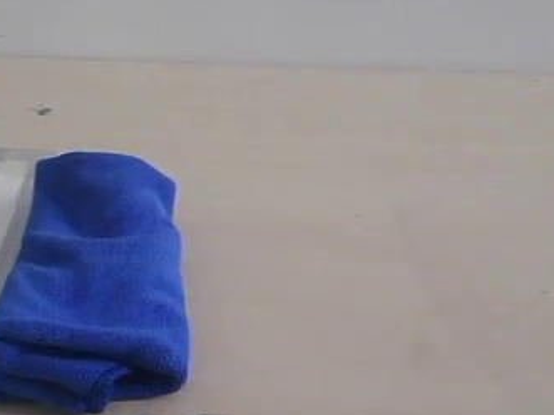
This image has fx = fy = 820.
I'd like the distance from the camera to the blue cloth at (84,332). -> 13.9 in, roughly.
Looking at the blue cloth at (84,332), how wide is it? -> Probably around 3.3 in.
